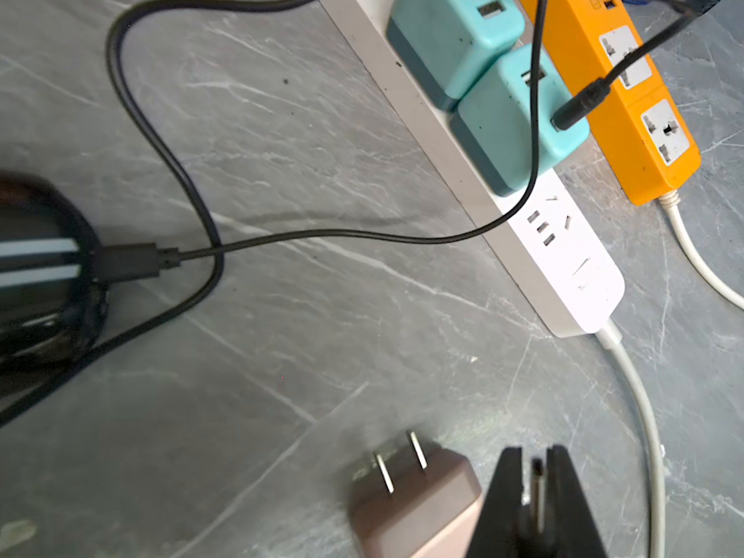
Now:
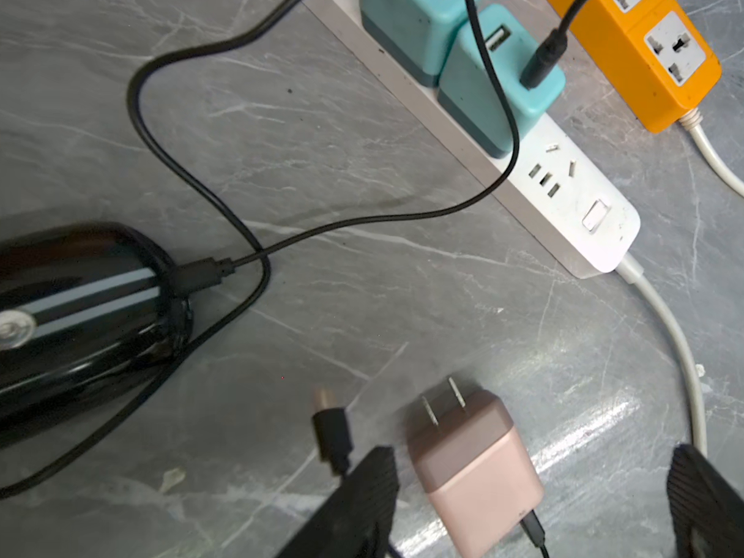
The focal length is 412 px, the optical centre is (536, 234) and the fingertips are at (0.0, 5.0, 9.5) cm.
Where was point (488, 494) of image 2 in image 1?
out of view
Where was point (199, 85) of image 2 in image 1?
[181, 50]
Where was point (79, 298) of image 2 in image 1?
out of view
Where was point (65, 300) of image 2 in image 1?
out of view
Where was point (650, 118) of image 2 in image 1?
[634, 190]
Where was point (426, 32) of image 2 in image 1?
[464, 53]
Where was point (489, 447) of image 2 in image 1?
[454, 518]
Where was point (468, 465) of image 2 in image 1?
[429, 541]
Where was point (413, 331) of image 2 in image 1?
[376, 371]
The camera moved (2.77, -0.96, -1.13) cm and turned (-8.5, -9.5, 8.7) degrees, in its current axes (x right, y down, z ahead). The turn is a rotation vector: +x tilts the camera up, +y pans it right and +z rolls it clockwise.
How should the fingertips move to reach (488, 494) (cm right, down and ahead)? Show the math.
Same point in image 1: out of view, so can't triangulate
Depth ≈ 16.5 cm
Right of the camera ≈ -1.9 cm
Down from the camera ≈ 9.7 cm
From the fingertips = (right, down, depth) - fingertips = (-1.9, 9.7, 16.5) - (0.0, 5.0, 9.5) = (-1.9, 4.7, 7.0) cm
Between the fingers? no
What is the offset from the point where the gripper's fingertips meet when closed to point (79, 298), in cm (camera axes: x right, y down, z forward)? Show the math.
Same point in image 1: out of view, so can't triangulate
Depth ≈ 12.4 cm
Right of the camera = (x - centre x) × depth / focal length = (79 - 536) × 12.4 / 412 = -13.8 cm
Down from the camera = (y - centre y) × depth / focal length = (298 - 234) × 12.4 / 412 = 1.9 cm
From the fingertips = (right, down, depth) - fingertips = (-13.8, 1.9, 12.4) - (0.0, 5.0, 9.5) = (-13.8, -3.1, 2.9) cm
Between the fingers? no
